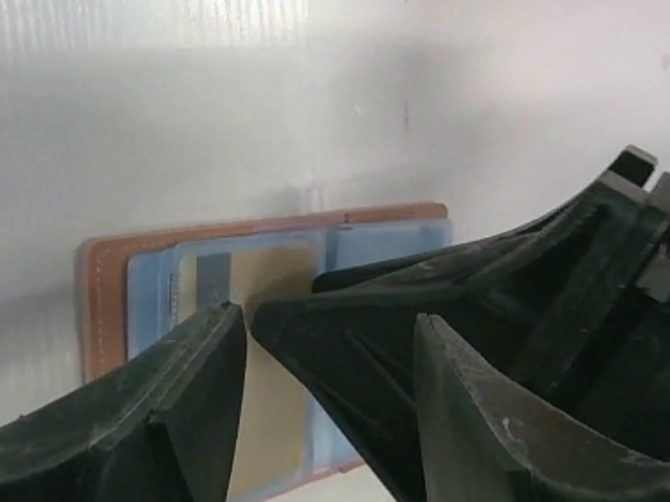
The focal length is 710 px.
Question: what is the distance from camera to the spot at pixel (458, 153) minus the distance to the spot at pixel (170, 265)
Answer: It's 88 millimetres farther away.

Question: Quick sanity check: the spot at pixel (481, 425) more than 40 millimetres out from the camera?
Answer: Yep

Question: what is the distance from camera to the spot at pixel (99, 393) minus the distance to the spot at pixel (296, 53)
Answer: That's about -138 millimetres.

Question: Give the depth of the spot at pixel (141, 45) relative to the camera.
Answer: The spot at pixel (141, 45) sits about 198 millimetres away.

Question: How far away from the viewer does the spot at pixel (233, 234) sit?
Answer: 229 millimetres or so.

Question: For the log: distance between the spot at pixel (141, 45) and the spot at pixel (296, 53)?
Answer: roughly 55 millimetres

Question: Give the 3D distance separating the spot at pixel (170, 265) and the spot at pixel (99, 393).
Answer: About 118 millimetres, straight-line.

